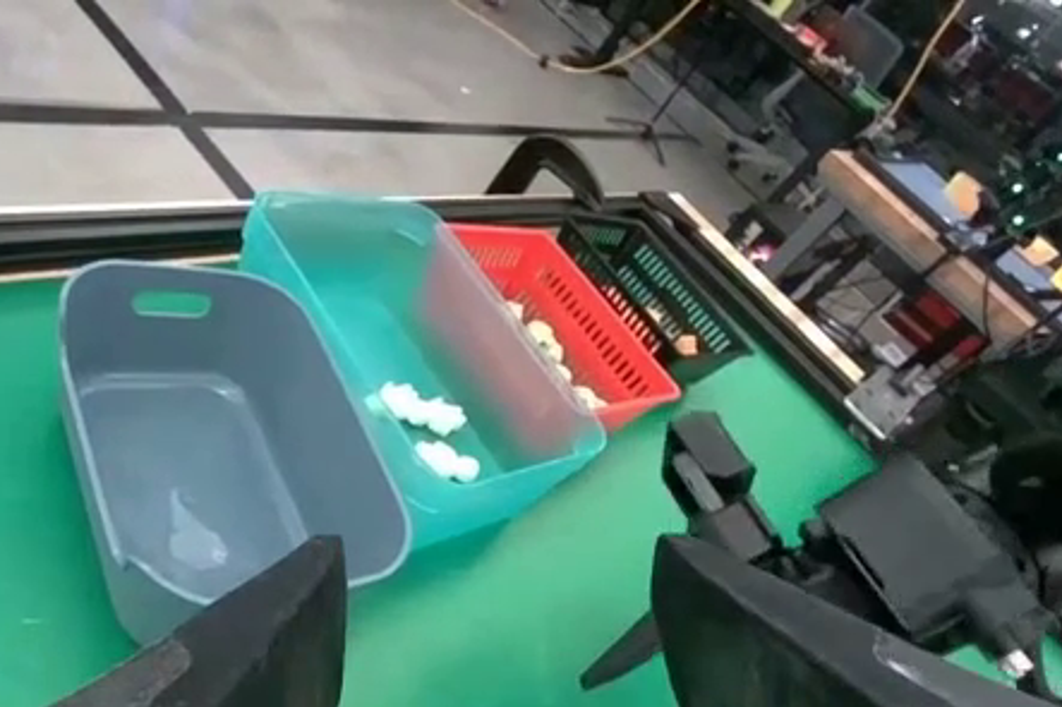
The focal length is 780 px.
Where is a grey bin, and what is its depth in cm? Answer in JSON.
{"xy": [221, 446], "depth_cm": 34.7}
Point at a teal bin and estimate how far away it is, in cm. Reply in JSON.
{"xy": [418, 327], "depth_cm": 47.7}
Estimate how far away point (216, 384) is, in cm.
36.3
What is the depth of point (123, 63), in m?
2.143
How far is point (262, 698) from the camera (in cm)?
7.1
